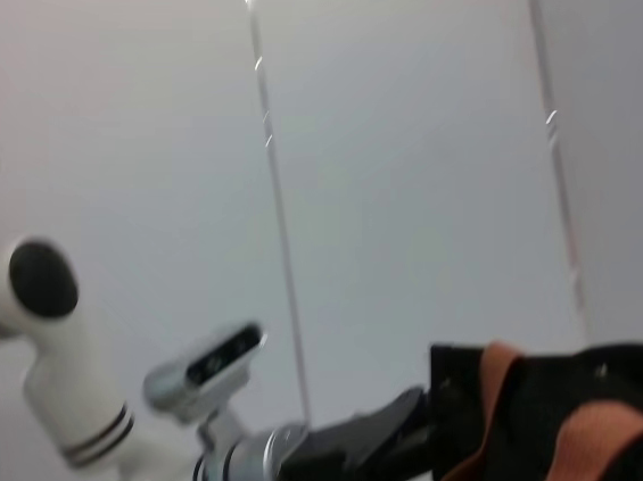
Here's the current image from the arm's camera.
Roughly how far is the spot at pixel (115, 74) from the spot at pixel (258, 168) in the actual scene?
8.0 in
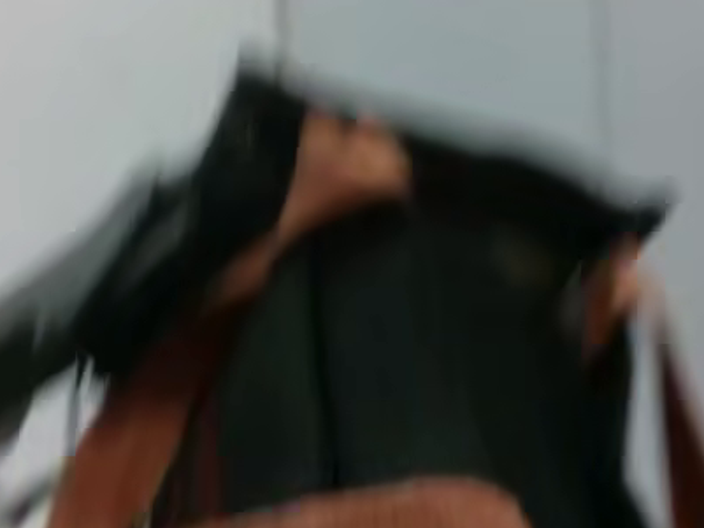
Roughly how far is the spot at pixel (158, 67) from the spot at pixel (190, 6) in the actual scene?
2.5 in
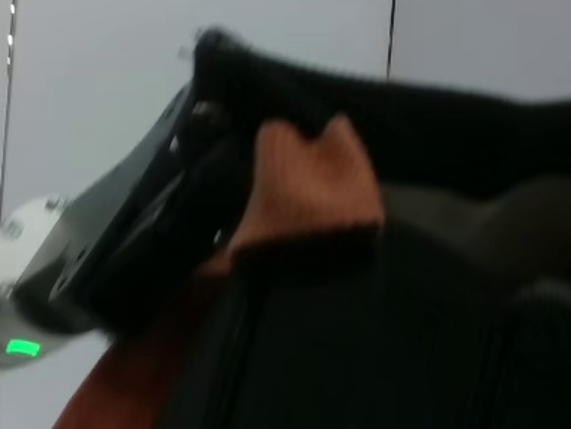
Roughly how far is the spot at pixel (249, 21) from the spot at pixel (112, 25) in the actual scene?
5.4 in
